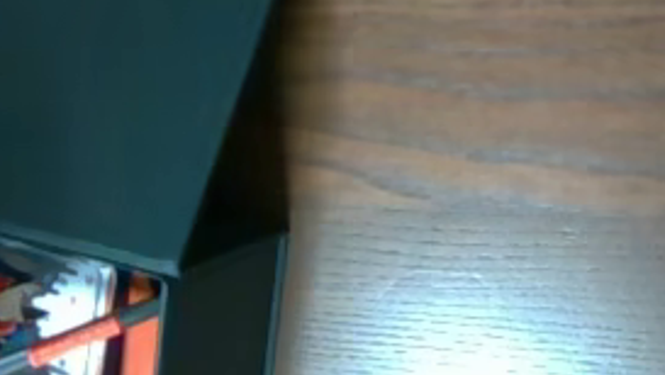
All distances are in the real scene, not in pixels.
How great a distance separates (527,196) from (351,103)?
83 millimetres

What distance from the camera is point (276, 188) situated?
0.358 m

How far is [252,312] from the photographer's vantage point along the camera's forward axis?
1.139 ft

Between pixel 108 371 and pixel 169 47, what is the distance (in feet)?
0.524

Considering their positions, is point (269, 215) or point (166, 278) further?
point (269, 215)

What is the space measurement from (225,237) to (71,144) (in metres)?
0.066

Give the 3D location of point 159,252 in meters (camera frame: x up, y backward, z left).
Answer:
(-0.022, -0.285, 0.056)

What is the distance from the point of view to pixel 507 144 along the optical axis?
31.1 centimetres

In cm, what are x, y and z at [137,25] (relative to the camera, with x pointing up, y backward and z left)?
(6.1, -31.6, 7.1)

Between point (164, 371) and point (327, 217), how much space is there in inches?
3.66

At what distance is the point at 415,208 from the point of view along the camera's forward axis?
33.2cm

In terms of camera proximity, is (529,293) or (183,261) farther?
(529,293)

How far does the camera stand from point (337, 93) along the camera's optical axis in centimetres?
33.9

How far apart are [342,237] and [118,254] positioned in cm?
9.6

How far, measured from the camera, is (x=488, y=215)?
0.319 metres

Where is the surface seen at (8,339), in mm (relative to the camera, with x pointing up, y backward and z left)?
(-68, -393, 142)

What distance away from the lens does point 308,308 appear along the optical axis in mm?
361

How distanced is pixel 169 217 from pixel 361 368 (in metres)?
0.119

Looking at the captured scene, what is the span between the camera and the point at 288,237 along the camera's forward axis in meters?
0.359

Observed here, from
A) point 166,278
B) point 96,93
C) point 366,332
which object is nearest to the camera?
point 166,278

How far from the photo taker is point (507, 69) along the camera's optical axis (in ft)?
1.006

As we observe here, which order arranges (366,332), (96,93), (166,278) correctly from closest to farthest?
(166,278)
(96,93)
(366,332)

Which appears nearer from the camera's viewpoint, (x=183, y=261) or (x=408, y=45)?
(x=183, y=261)
